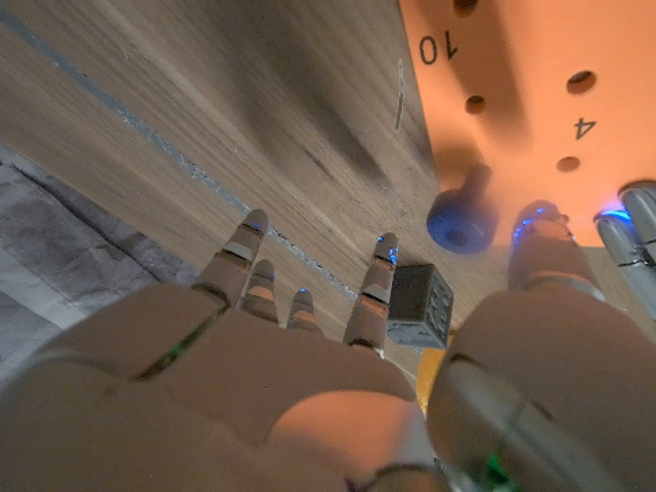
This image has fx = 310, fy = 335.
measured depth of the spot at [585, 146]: 5.3in
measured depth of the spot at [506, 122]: 5.5in
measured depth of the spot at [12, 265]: 14.8in
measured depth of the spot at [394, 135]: 7.1in
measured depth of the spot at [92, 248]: 17.0in
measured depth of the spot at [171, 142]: 10.3in
